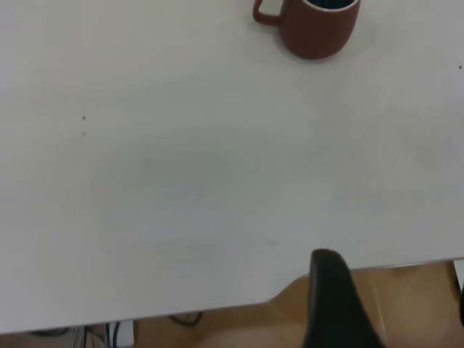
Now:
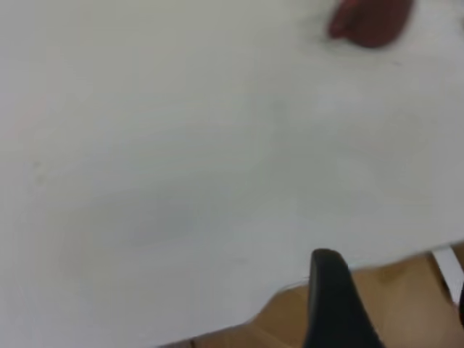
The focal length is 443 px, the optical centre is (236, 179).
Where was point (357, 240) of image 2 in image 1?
[383, 237]
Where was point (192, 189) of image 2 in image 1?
[225, 166]
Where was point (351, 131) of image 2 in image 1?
[391, 126]
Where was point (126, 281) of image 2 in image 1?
[152, 247]
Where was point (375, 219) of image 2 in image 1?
[404, 218]
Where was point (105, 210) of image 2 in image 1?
[139, 176]
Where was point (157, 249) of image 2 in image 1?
[185, 221]
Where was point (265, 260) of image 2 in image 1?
[289, 245]
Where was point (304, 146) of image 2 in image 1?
[341, 135]
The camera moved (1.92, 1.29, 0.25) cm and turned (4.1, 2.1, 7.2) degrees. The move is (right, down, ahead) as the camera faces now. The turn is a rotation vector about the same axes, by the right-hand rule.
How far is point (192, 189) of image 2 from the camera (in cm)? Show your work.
In image 1: (225, 166)
Lens distortion: small
Without the rotation = (225, 166) rotated by (-4.1, -2.1, -7.2) degrees = (209, 200)
Parallax in x = 209 - 192 = 17 px
Pixels from centre = 209 - 236 = -27 px
Depth = (focal length × move right - pixels from centre × move ahead) / parallax = (443 × 1.92 - (-27) × 0.25) / 17 = (850.56 - (-6.75)) / 17 = 857.31 / 17 = 50.4 cm
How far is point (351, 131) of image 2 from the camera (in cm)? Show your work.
In image 1: (391, 126)
Lens distortion: small
Without the rotation = (391, 126) rotated by (-4.1, -2.1, -7.2) degrees = (366, 141)
Parallax in x = 366 - 351 = 15 px
Pixels from centre = 366 - 236 = 130 px
Depth = (focal length × move right - pixels from centre × move ahead) / parallax = (443 × 1.92 - 130 × 0.25) / 15 = (850.56 - 32.5) / 15 = 818.06 / 15 = 54.5 cm
